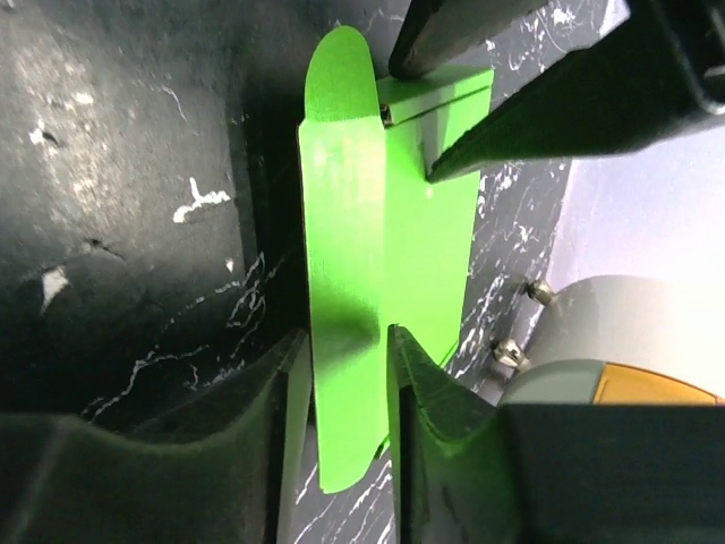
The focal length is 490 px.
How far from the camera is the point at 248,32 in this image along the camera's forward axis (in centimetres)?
10.8

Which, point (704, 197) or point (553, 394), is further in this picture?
point (704, 197)

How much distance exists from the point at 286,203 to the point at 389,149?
3.2cm

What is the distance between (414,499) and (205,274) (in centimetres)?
6.9

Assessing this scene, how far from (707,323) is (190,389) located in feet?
1.583

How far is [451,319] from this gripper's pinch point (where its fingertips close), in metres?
0.077

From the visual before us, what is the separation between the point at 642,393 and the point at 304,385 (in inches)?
13.77

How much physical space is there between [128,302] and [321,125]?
2.21 inches

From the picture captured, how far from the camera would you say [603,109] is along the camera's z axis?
0.091 m

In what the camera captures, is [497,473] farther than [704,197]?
No

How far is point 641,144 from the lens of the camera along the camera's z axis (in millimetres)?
88

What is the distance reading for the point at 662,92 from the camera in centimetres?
8.0

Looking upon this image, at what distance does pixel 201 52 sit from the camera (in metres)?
0.099

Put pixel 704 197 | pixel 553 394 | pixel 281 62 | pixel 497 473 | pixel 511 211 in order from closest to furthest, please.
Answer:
pixel 497 473, pixel 281 62, pixel 511 211, pixel 553 394, pixel 704 197

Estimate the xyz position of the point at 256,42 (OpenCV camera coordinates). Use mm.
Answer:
(-24, -52, 111)

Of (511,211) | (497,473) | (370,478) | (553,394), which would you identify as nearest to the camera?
(497,473)

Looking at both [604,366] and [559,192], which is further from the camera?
[559,192]

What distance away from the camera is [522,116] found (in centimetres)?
10.9

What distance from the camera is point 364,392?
162 mm

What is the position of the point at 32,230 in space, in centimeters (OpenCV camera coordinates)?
(-5.4, -0.7, 8.0)

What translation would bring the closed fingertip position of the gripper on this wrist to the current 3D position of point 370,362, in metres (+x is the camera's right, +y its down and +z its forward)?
(0.008, 0.010, 0.009)

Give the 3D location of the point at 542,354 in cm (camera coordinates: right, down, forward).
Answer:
(16.6, 7.6, 45.0)

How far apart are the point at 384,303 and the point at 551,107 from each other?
75 mm

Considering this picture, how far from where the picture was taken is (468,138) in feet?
0.424

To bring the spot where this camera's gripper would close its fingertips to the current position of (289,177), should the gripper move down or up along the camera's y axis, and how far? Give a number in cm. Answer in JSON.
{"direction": "up", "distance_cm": 4.5}

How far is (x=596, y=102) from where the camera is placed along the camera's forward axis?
92 millimetres

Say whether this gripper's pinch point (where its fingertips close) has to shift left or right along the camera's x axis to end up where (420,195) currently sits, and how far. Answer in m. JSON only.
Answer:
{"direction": "right", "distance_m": 0.023}
